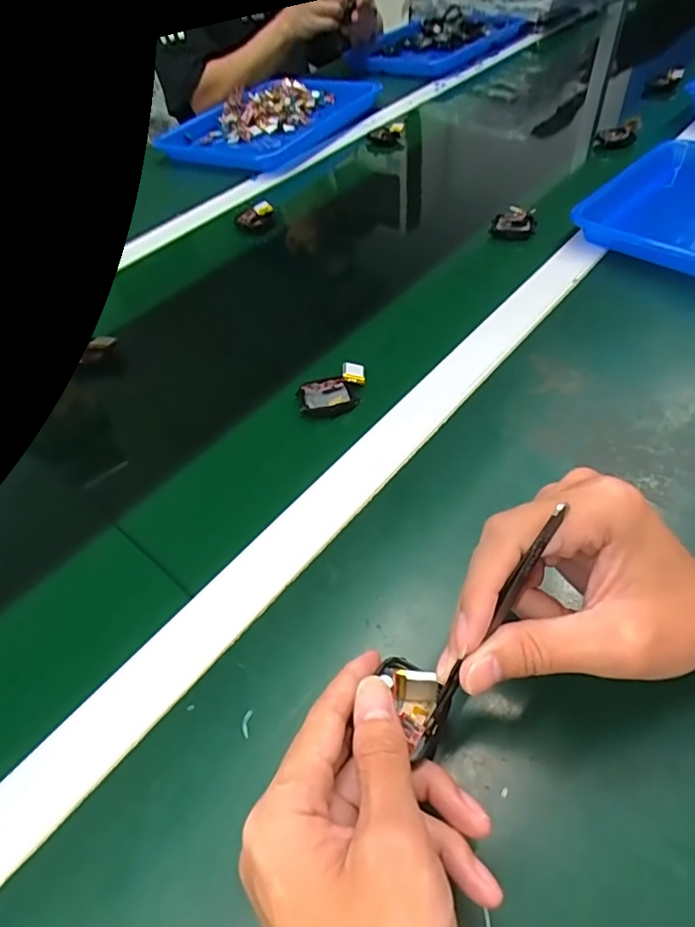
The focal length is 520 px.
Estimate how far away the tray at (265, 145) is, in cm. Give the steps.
Endpoints: (153, 145), (380, 86)
Actual span ≈ 39.1 cm
Span in pixels = √((380 − 153)² + (145 − 86)²) = 235 px
Distance from the camera = focal length × actual span ÷ span in pixels = 520 × 39.1 ÷ 235 = 86.5 cm
